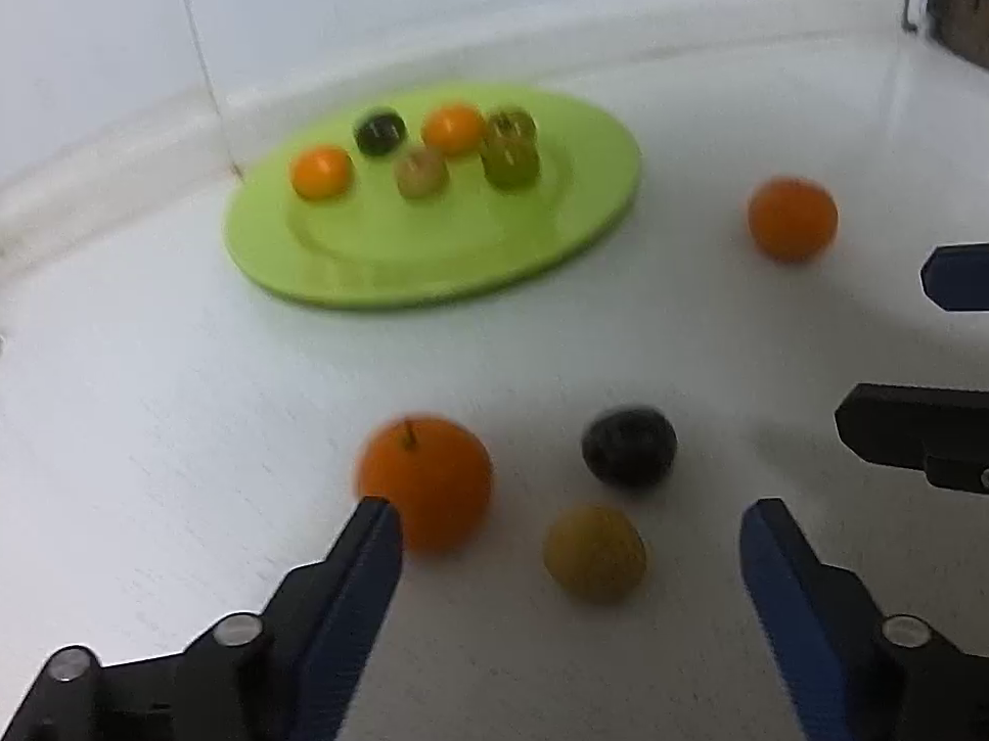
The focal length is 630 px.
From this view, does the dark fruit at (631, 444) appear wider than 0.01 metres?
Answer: Yes.
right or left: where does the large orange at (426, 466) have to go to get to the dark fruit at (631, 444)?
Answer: Right.
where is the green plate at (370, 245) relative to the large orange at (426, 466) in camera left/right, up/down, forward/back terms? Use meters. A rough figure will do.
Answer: Left: 0.06 metres, up: 0.08 metres and forward: 0.12 metres.
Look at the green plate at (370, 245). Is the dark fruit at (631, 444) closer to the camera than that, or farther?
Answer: Closer.
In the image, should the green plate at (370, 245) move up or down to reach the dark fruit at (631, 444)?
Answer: Down.
